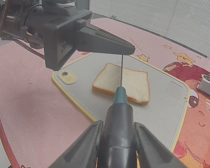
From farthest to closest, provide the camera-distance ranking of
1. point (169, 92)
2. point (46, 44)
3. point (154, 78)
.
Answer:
1. point (154, 78)
2. point (169, 92)
3. point (46, 44)

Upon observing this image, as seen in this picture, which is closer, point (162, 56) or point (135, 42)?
point (162, 56)

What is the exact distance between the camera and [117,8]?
95.7 cm

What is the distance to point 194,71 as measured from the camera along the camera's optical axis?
0.279 m

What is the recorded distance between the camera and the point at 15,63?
25.7 cm

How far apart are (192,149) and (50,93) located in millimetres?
260

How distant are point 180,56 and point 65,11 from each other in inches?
15.37

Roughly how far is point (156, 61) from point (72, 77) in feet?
0.759

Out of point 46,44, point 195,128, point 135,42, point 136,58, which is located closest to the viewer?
point 46,44

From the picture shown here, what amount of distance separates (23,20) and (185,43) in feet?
3.213

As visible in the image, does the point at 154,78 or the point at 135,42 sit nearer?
the point at 154,78

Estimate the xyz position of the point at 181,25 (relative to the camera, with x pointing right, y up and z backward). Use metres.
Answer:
(0.579, 0.435, -0.657)

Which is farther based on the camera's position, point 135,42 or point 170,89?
point 135,42

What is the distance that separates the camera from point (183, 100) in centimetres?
20.0

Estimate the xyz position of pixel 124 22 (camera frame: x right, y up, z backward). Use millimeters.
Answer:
(188, 606, -999)

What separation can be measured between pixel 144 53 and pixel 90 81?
0.202 m

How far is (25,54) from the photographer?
0.947ft

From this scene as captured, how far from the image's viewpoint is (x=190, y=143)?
0.471 feet

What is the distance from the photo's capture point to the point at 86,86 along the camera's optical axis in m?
0.219

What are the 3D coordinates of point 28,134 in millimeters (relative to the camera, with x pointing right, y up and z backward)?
(-114, -78, -148)

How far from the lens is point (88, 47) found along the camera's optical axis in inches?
5.29

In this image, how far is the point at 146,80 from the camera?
8.69 inches

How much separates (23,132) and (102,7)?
4.298ft
